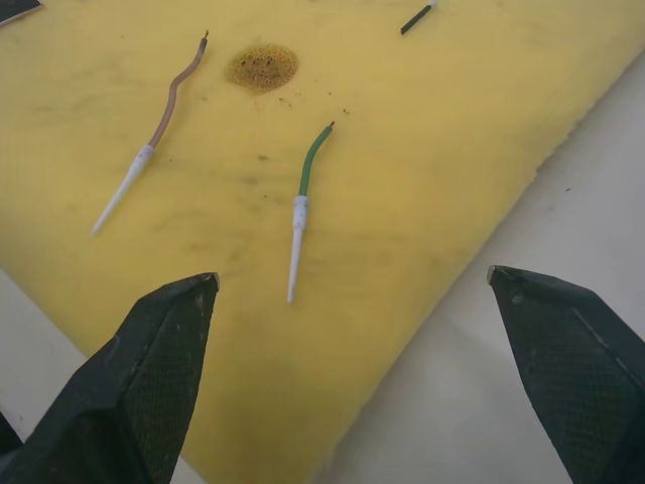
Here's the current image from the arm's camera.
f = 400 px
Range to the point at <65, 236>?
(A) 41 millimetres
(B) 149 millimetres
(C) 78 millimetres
(B) 149 millimetres
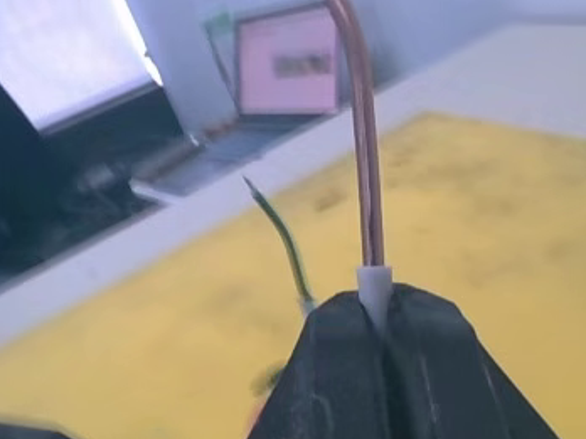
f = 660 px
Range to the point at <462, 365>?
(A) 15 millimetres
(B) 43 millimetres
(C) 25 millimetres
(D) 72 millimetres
(D) 72 millimetres
